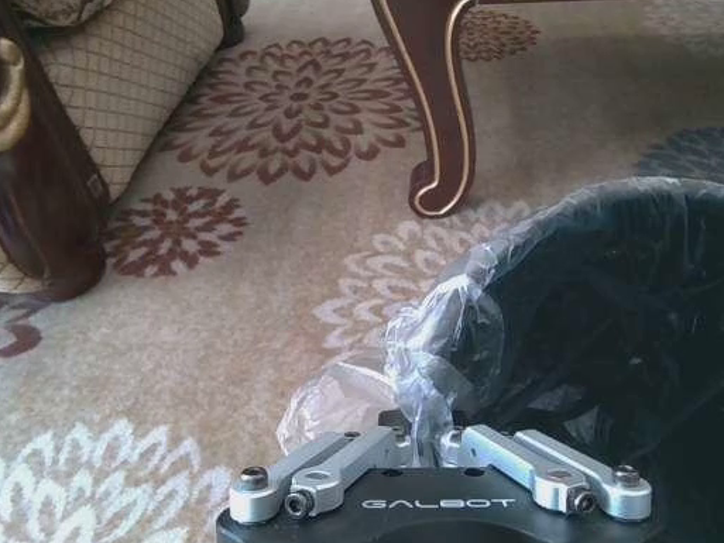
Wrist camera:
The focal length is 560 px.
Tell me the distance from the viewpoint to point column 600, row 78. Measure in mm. 1101 mm from the camera.
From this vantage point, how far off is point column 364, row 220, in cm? That's 84.7 cm.
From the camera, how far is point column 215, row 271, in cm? Around 79.8 cm.
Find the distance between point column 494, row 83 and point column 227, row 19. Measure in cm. roughly 62.7 cm
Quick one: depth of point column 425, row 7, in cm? Approximately 63.1 cm.
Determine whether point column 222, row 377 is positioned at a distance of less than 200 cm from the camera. yes
